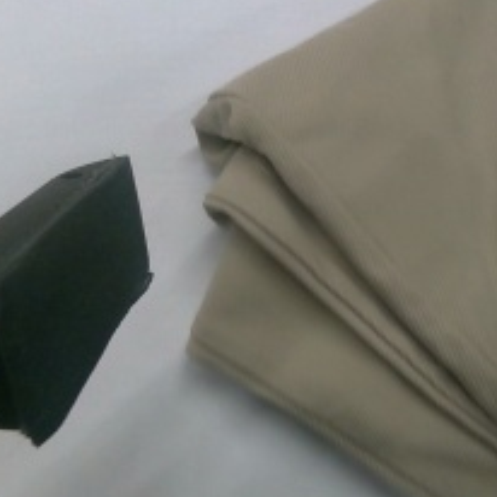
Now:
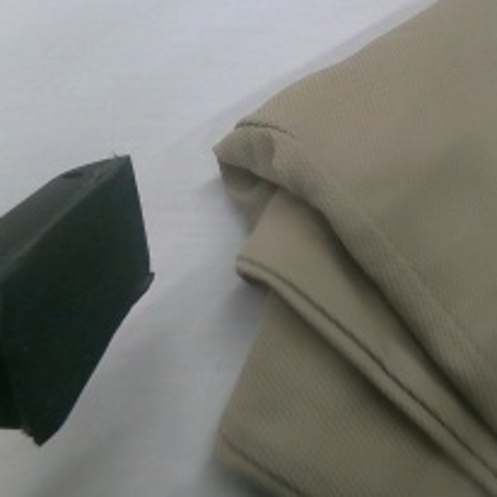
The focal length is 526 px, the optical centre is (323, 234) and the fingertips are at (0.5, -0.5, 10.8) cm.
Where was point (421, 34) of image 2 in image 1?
[364, 30]
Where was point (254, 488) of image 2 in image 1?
[220, 376]
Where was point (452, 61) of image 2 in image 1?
[388, 49]
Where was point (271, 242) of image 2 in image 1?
[235, 186]
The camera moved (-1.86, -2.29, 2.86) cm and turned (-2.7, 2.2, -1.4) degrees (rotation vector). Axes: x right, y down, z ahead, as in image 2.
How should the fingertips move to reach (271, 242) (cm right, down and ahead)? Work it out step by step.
In image 1: (235, 186)
Lens distortion: small
With the camera's turn undone = (235, 186) rotated by (2.7, -2.2, 1.4) degrees = (215, 158)
Disparity in y = 158 - 242 = -84 px
Pixels from centre = 158 - 234 = -76 px
Depth = (focal length · move down - pixels from centre · move ahead) / disparity = (526 · (-2.29) - (-76) · 2.86) / (-84) = (-1204.54 - (-217.36)) / (-84) = -987.18 / (-84) = 11.8 cm
Right of the camera = (x - centre x) · depth / focal length = (271 - 323) · 11.8 / 526 = -1.2 cm
Down from the camera = (y - centre y) · depth / focal length = (242 - 234) · 11.8 / 526 = 0.2 cm
Offset = (right, down, depth) - fingertips = (-1.2, 0.2, 11.8) - (0.5, -0.5, 10.8) = (-1.7, 0.7, 1.0) cm
Between the fingers? maybe
